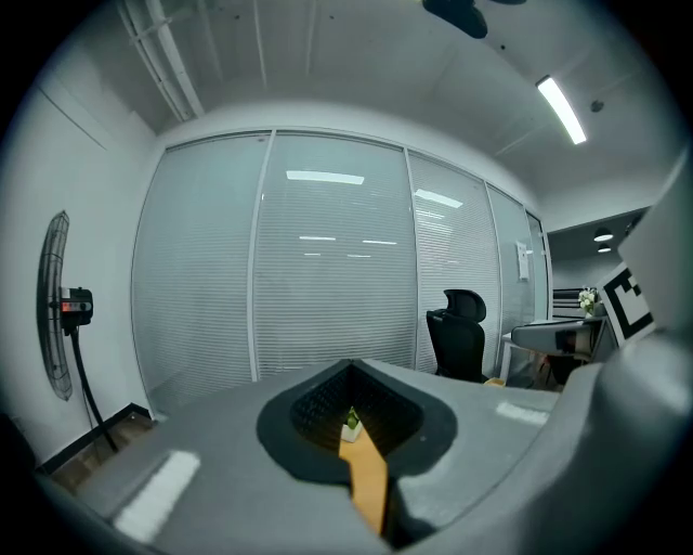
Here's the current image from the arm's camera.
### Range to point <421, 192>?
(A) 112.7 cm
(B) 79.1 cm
A

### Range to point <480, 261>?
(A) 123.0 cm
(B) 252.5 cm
A

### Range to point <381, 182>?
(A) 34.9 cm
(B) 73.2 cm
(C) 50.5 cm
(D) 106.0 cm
D

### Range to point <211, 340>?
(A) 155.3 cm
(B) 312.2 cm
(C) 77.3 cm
C

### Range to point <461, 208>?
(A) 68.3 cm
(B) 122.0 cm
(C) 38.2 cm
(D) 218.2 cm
B

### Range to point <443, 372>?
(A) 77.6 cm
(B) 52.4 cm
A

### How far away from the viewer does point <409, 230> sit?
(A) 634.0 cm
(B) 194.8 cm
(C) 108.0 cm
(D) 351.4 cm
C

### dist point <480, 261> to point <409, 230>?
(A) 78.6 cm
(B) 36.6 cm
A

